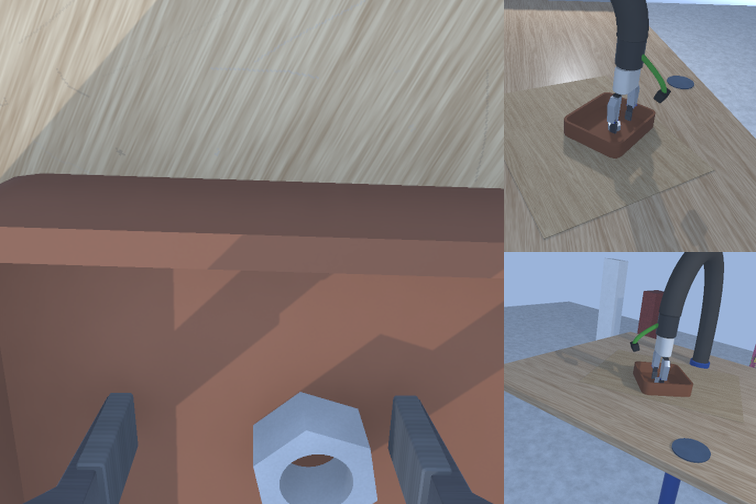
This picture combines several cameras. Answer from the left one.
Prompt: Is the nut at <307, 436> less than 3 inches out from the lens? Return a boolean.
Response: False

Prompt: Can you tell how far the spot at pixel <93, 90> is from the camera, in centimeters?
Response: ~12.3 centimeters.

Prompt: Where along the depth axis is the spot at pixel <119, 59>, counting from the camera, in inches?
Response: ~4.7 inches.

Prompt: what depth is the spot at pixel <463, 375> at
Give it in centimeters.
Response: ~14.8 centimeters.

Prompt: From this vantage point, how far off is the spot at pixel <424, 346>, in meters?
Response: ~0.145 meters.

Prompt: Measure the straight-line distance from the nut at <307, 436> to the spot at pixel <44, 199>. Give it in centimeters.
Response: ~8.8 centimeters.

